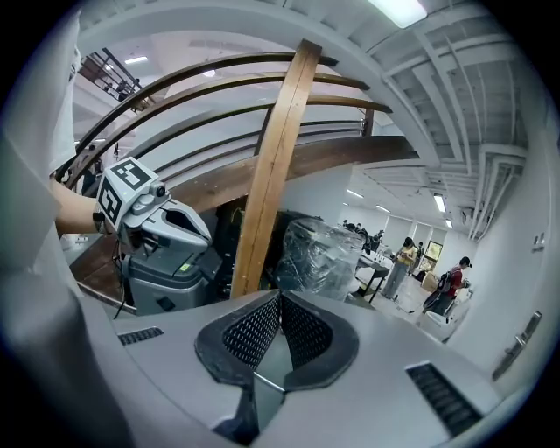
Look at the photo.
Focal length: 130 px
Estimate depth: the point at x=347, y=248.
(A) 1 foot
(B) 3 feet
(C) 2 feet
Answer: (B)
Range to the point at x=318, y=216?
(A) 8 feet
(B) 13 feet
Answer: (A)
Tell me: the point at x=381, y=221 or the point at x=262, y=157, which is nearer the camera?
(A) the point at x=381, y=221
(B) the point at x=262, y=157
Answer: (B)
The point at x=221, y=149 is how far from the camera?
(A) 6 feet
(B) 19 feet
(C) 10 feet
Answer: (A)
